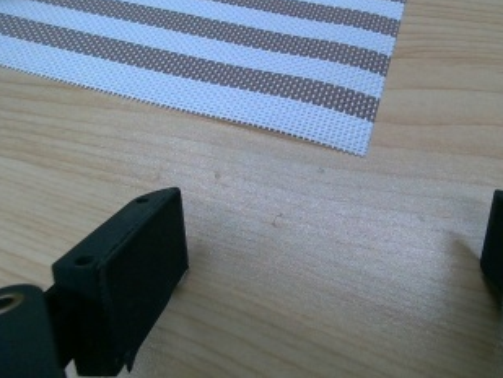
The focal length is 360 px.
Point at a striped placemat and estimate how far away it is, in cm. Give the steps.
Position in the image: (261, 56)
Edge pixels: (23, 70), (386, 70)
Size in the image = 386 − 23 = 363 px
Physical size ≈ 14.1 cm
Depth = focal length × physical size / size in the image = 360 × 14.1 / 363 = 14.0 cm
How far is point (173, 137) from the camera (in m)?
0.12
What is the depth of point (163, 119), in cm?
12.4
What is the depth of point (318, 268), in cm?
9.9
